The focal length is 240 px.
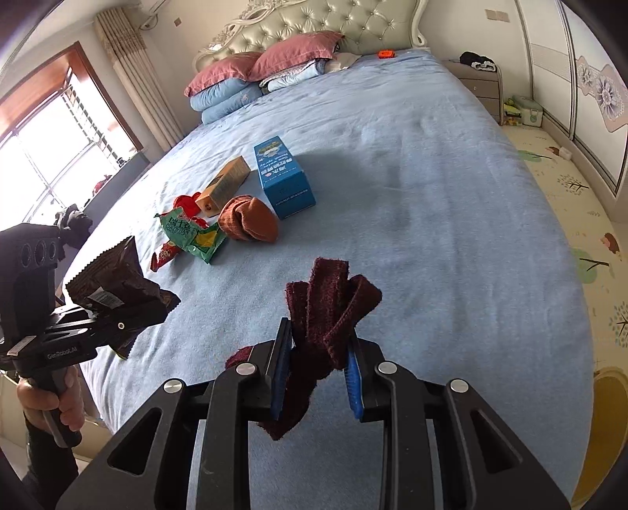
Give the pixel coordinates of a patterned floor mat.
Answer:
(581,220)

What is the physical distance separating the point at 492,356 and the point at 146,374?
31.4 cm

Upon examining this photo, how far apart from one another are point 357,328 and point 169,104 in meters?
2.656

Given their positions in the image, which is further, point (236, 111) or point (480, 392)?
point (236, 111)

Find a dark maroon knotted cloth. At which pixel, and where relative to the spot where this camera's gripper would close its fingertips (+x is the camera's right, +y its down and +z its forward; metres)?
[326, 318], offset (0.004, -0.014, -0.032)

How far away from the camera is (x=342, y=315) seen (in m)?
0.094

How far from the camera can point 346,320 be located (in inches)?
3.64

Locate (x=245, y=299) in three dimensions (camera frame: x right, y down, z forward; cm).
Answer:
(-6.1, 3.2, 21.0)

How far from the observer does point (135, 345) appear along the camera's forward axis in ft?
0.773

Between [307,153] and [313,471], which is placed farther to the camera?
[307,153]

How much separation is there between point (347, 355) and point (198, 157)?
0.862 m

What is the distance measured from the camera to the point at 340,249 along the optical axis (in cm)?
20.7

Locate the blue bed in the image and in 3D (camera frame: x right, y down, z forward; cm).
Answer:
(432, 196), at (11.9, -6.7, 21.2)

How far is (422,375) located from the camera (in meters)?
0.120

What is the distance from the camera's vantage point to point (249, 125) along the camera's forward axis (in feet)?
2.392

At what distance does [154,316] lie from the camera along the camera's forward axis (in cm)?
14.6

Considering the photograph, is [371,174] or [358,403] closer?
[358,403]

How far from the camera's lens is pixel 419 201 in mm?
214

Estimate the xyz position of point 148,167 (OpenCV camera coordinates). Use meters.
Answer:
(-1.535, -0.904, 1.741)

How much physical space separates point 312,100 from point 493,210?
685 millimetres
